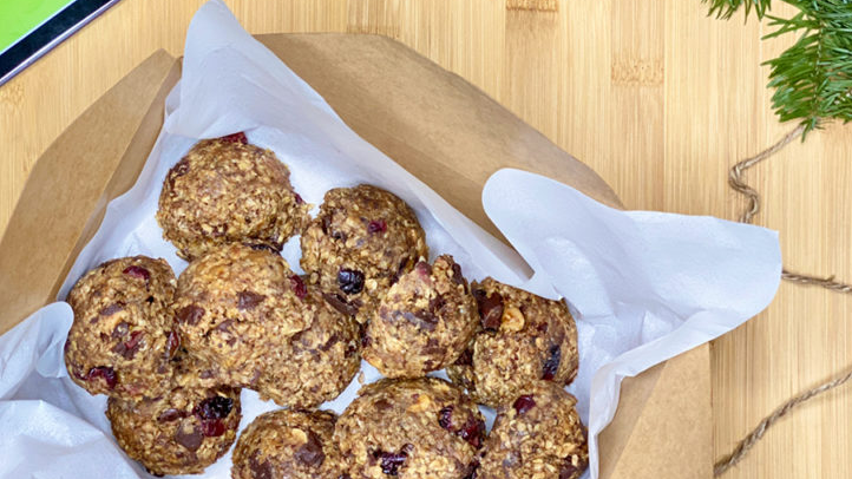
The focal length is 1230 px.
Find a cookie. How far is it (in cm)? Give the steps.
Pixel: (264, 327)
Edge pixels: (182, 274), (346, 382)
Size in pixels = sqrt((346 - 182)**2 + (382 - 274)**2) = 196 px
Physical size ~ 6.3 cm
Distance = focal length * physical size / size in pixels = 1230 * 6.3 / 196 = 39.5 cm
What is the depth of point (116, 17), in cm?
43.8
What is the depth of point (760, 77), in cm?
43.4
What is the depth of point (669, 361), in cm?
37.2
